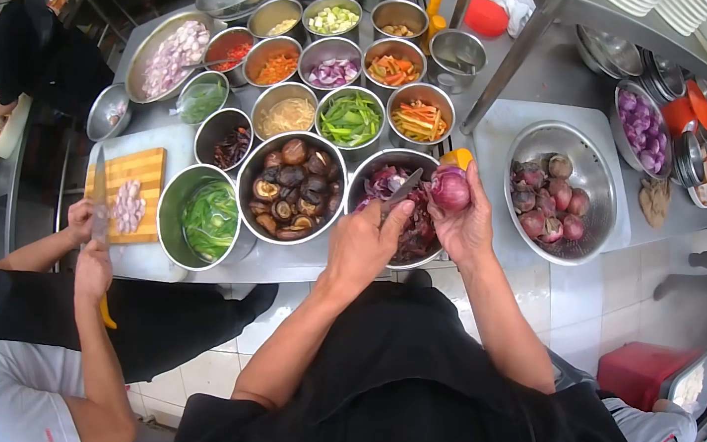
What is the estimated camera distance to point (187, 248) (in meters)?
0.538

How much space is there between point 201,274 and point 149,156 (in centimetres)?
28.9

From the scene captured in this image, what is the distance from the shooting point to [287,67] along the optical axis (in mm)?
594

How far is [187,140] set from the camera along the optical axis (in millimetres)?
572

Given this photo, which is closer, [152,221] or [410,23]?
[152,221]

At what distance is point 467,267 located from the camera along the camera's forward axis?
1.201 feet

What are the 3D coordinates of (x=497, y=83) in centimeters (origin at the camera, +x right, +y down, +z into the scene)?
(21.9, -21.2, 39.7)

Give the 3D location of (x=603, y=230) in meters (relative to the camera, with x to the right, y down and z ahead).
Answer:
(0.484, 0.025, 0.445)

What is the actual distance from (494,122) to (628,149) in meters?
0.355

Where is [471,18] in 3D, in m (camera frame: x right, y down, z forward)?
(0.294, -0.522, 0.613)

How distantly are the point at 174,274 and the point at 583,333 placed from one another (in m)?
1.774

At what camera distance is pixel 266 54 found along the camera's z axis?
1.933 feet

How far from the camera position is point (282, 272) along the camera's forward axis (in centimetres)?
57.3

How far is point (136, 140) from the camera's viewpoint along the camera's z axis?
0.591 metres

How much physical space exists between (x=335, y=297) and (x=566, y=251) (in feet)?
1.440

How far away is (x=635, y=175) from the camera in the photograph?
0.592 m

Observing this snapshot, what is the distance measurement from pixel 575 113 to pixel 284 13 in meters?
0.742

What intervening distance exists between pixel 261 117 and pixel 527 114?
554mm

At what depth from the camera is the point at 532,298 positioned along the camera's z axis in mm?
1295
